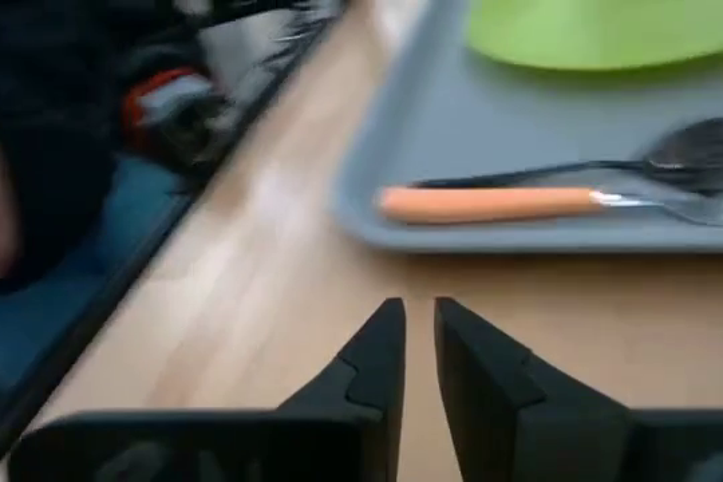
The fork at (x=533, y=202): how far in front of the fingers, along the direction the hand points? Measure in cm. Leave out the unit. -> 10.3
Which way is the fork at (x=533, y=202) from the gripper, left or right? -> right
